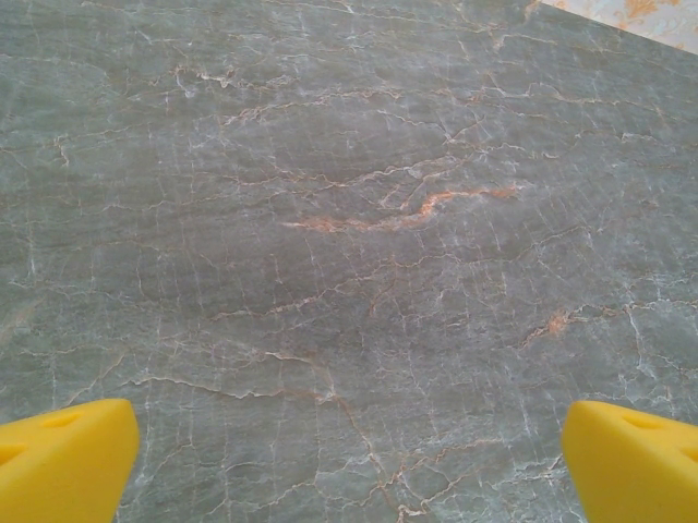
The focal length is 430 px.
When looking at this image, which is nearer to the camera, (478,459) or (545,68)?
(478,459)

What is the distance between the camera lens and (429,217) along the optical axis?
285mm

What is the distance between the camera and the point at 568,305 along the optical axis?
0.28 meters

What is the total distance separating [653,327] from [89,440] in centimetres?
33.8

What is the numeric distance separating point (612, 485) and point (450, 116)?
295 millimetres

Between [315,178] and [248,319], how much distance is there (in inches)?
4.05

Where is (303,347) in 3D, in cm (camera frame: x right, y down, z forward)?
(-2.2, 4.6, 23.1)

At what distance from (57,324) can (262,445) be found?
0.12 meters

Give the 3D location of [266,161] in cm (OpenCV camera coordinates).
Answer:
(-4.9, -6.4, 27.3)

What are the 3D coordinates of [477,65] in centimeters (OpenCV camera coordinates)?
(11.3, -16.7, 36.1)

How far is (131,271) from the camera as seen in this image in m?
0.23

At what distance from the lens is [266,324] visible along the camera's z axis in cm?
23.2

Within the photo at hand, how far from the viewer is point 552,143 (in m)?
0.34

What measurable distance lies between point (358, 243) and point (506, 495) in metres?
0.16

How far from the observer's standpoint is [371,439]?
0.723 ft

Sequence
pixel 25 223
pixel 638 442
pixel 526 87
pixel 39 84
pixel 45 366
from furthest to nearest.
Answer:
pixel 526 87 > pixel 39 84 > pixel 25 223 > pixel 45 366 > pixel 638 442

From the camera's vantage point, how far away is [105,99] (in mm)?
264

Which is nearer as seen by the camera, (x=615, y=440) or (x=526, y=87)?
(x=615, y=440)

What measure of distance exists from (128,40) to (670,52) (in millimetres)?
515

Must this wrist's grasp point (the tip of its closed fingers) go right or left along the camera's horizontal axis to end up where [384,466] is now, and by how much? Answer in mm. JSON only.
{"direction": "right", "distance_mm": 19}

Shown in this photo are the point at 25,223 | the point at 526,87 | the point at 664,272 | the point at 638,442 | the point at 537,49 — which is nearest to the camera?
the point at 638,442

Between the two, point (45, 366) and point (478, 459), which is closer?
point (45, 366)

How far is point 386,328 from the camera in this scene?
0.810 feet

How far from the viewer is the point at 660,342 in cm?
28.9

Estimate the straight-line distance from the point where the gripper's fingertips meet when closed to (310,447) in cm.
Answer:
13.3

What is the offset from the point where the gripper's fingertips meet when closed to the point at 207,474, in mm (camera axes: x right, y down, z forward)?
(-64, 64, 104)

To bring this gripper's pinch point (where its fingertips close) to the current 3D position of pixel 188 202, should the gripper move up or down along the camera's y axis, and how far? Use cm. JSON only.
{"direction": "up", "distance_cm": 7.0}
